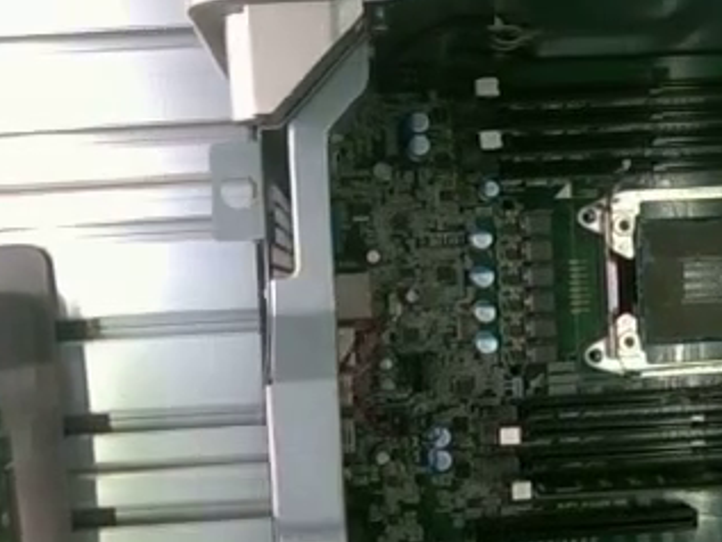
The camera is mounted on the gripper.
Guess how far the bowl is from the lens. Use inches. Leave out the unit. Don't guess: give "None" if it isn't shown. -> None
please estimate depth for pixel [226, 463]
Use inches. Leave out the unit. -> 14.8
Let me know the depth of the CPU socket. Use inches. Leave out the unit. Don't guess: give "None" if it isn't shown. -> 14.1
